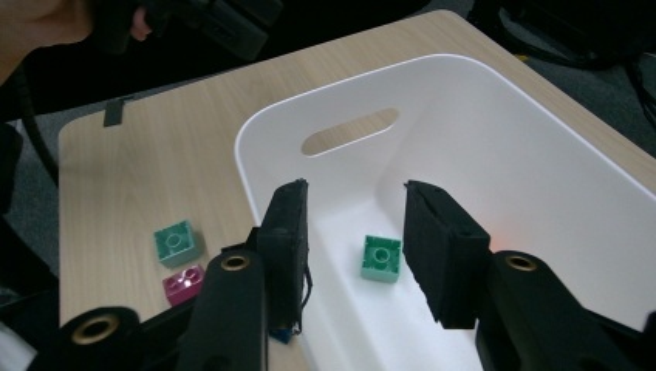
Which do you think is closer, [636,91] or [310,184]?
[310,184]

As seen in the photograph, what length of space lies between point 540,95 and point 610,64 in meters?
1.42

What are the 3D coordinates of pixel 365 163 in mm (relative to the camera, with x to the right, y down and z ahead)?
(34, -20, 299)

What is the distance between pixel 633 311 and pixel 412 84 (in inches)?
7.56

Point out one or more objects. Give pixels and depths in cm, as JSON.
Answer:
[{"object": "green brick", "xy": [381, 258], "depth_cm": 28.8}, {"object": "white bin", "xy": [480, 116], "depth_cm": 24.5}]

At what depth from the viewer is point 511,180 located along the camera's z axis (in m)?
0.24

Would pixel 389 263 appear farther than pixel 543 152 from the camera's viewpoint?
Yes

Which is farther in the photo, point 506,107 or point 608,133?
point 608,133

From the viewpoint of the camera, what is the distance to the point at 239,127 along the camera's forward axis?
16.09 inches

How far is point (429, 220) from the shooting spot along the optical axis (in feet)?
0.27

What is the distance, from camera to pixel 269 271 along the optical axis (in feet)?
0.24

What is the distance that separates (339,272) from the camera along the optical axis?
0.30m

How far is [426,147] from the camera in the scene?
300 millimetres

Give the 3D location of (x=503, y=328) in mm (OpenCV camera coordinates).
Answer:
(35, 29, 67)

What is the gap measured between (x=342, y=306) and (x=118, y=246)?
0.729 feet

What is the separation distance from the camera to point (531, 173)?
22.5 centimetres

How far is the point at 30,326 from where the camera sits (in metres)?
0.35

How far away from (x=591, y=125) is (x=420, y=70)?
0.29m
